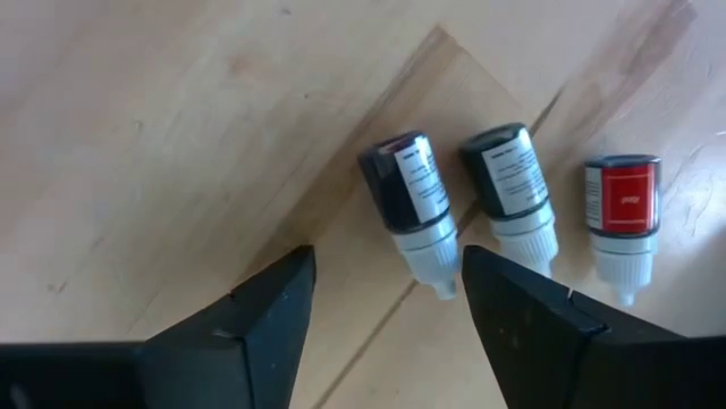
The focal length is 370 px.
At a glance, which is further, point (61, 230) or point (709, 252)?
point (709, 252)

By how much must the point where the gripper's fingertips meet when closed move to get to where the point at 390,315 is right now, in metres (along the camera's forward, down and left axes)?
(0.006, 0.016, 0.002)

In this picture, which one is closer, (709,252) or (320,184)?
(320,184)

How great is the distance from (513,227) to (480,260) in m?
0.02

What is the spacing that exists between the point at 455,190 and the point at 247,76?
0.221 feet

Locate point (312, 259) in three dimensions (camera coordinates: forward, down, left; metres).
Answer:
(0.103, 0.016, 0.014)

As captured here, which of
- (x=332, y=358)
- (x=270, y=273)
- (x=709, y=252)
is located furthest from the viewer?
(x=709, y=252)

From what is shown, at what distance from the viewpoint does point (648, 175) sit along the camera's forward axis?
106 millimetres

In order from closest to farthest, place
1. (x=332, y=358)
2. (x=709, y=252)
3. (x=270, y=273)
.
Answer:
(x=270, y=273), (x=332, y=358), (x=709, y=252)

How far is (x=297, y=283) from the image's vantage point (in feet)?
0.28

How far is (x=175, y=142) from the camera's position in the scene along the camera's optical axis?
96 millimetres

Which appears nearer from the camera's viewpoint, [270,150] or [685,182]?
[270,150]

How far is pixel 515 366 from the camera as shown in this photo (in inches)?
3.12

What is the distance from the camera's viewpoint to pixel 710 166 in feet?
0.43

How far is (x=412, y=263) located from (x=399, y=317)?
2.5 centimetres

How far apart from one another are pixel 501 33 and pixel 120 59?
0.10 m

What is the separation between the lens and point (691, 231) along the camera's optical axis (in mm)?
135

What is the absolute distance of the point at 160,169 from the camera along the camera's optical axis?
96mm

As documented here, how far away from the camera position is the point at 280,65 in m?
0.10

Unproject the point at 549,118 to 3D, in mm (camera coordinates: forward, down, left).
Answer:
(116, -27, -59)

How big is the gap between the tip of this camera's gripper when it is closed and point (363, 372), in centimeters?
3.7

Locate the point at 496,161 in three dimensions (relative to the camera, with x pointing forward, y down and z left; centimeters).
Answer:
(9.7, -1.1, -3.5)

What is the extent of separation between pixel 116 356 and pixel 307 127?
7.7cm

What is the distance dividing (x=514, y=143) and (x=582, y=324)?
4.9 centimetres

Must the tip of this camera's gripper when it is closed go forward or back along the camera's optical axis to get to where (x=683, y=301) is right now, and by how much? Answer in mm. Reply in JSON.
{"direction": "forward", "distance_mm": 30}

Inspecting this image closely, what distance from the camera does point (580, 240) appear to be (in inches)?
4.94

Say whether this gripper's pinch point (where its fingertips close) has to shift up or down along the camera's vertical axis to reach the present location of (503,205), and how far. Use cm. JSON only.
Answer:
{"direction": "up", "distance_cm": 1.8}
